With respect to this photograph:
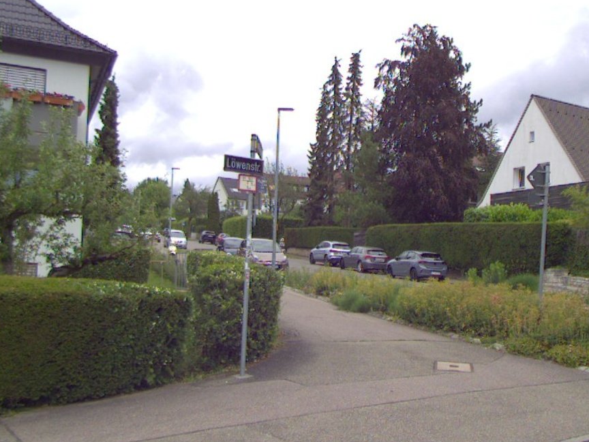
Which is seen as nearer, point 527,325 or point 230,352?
point 230,352

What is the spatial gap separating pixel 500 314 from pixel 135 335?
280 inches

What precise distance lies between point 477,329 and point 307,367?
4736mm

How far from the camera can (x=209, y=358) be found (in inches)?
348

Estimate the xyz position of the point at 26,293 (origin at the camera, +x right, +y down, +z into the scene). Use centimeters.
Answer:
(-259, 68, 656)

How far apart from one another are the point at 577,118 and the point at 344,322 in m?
35.6

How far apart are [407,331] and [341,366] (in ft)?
13.0

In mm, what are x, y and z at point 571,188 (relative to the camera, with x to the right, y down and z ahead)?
(11928, -1318, 28548)

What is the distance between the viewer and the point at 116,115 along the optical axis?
5483cm

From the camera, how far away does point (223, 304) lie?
9.04 metres

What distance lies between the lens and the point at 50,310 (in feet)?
22.0

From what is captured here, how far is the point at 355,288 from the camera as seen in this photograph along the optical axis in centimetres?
1716

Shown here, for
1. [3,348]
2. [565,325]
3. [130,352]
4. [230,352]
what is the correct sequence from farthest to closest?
[565,325] → [230,352] → [130,352] → [3,348]

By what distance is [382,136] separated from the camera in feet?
187

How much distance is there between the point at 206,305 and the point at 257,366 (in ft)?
5.08

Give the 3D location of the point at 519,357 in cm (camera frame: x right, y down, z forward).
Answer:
(325, 189, 952)

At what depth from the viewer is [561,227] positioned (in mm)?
28459

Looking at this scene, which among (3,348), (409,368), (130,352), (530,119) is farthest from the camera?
(530,119)

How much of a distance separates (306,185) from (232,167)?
5558 centimetres

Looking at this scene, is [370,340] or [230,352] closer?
[230,352]

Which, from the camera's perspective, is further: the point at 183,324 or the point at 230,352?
the point at 230,352

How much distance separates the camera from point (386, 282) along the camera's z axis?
53.8 feet

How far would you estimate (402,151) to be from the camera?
180 ft
